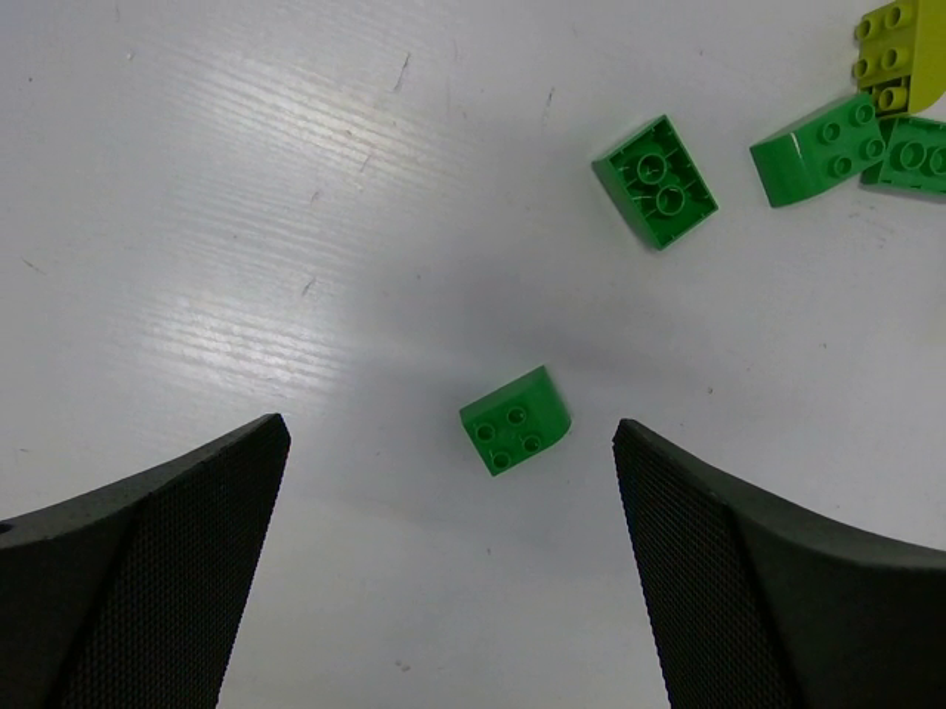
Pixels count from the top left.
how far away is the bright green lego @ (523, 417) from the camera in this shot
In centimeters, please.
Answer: 26.6cm
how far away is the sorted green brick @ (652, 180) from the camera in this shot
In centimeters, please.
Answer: 24.9cm
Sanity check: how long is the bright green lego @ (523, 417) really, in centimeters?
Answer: 4.8cm
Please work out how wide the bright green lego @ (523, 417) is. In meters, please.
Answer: 0.034m
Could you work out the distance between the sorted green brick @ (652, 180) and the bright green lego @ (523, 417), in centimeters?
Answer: 11.8cm
